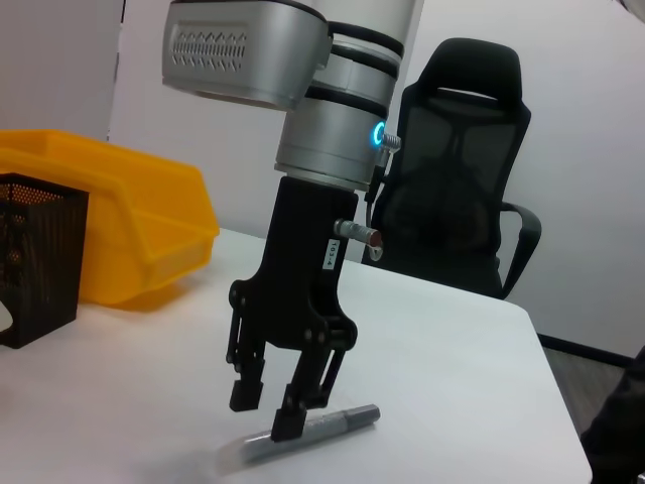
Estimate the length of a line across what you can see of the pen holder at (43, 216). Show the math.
Physical size ~ 12.2 cm
Opposite edges: (44, 182), (44, 335)
Size in pixels = 335 - 182 = 153 px
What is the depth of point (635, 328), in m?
2.757
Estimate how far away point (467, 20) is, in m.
2.461
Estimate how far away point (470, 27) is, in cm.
246.7
